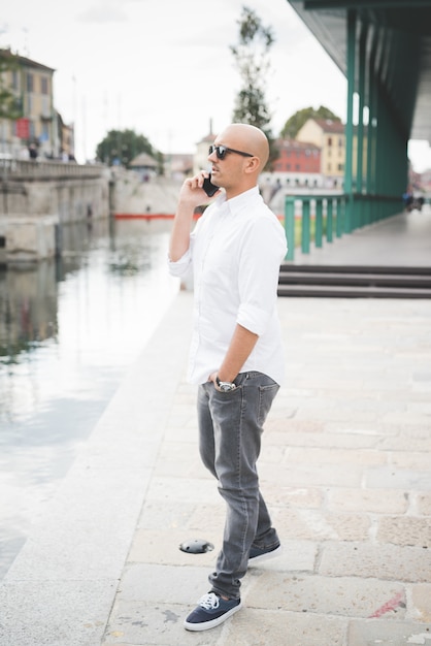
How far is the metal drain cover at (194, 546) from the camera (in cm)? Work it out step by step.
Edges: (179, 547), (214, 547)
True size ≈ 15.0 cm
Apparent size = 214 - 179 = 35 px
Focal length ≈ 900 px
Distance from the camera = focal length · true size / apparent size = 900 · 15.0 / 35 = 385.7 cm
